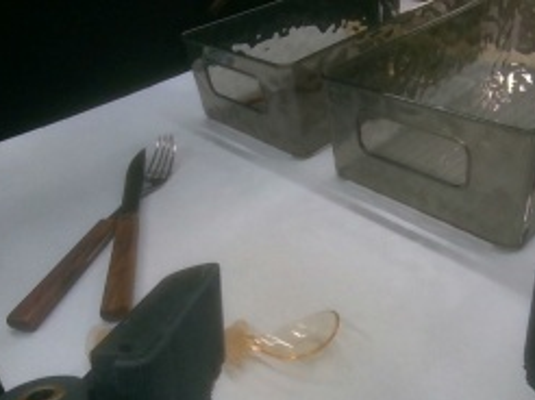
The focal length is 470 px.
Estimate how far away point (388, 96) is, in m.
0.273
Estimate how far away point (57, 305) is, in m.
0.286
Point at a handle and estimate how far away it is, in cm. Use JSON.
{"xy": [27, 316], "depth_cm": 26.9}
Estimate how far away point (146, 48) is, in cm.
97.5
